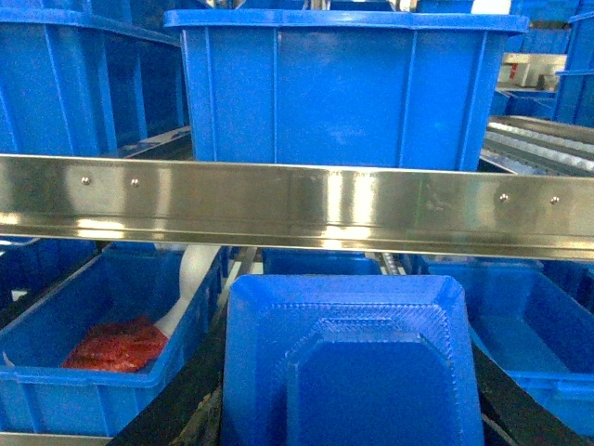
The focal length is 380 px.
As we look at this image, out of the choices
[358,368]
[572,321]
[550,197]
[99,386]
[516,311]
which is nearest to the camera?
[358,368]

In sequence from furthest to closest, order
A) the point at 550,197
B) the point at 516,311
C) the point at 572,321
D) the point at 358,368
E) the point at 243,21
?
the point at 516,311
the point at 572,321
the point at 550,197
the point at 243,21
the point at 358,368

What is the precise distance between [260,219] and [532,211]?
302mm

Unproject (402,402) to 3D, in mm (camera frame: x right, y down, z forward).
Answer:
(16, 28, 62)

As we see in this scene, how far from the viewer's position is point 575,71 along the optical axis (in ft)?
3.669

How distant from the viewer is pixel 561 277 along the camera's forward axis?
1.133 m

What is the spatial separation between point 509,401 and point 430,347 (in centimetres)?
1.9

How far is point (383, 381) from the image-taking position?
62mm

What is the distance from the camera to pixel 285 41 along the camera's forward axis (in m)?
0.364

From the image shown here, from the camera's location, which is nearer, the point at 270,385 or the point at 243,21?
the point at 270,385

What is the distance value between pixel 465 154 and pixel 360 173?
0.379ft

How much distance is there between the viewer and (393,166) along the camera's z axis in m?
0.412

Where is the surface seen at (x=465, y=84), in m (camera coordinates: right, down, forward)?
(0.160, -0.150, 0.374)

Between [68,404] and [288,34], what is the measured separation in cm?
71.6

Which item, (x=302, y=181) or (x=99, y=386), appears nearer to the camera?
(x=302, y=181)

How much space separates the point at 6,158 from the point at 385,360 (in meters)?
0.469

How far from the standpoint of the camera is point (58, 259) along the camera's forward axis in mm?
1100

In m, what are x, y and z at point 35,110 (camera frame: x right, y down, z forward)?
(-0.300, -0.137, 0.416)

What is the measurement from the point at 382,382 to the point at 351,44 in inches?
14.43

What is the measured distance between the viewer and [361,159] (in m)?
0.408

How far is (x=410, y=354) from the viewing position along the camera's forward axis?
0.062 metres

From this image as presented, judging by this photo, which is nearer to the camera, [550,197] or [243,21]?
[243,21]

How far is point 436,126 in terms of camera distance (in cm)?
39.2
